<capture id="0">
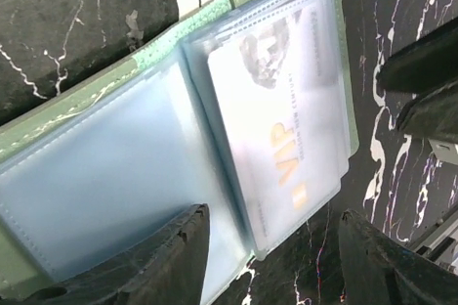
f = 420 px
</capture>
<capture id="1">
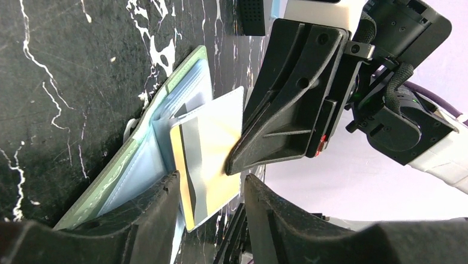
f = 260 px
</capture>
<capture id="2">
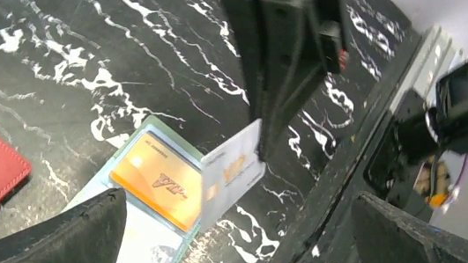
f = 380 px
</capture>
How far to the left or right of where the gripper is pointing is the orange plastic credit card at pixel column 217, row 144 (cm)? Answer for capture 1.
Right: 0.4 cm

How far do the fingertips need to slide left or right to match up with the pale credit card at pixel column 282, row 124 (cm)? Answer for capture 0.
Right: 0.4 cm

